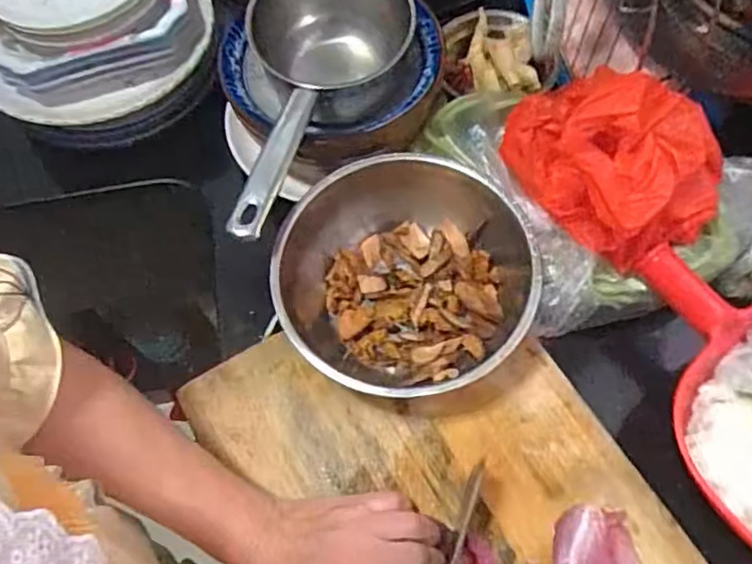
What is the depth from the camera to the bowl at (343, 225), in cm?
55.7
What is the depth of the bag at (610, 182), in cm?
52.1
